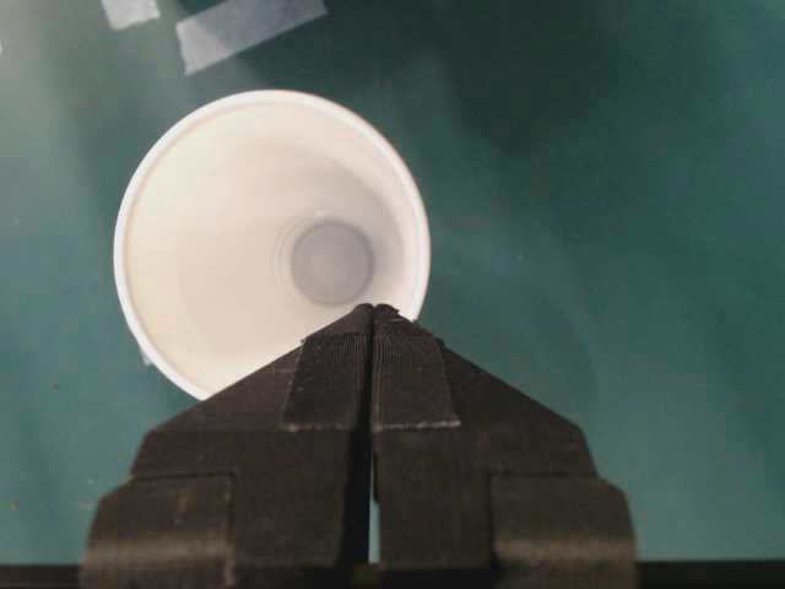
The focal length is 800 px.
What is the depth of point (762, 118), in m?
0.237
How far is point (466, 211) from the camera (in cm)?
24.0
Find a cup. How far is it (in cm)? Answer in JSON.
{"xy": [245, 220], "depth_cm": 22.0}
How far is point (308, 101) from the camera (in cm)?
17.4
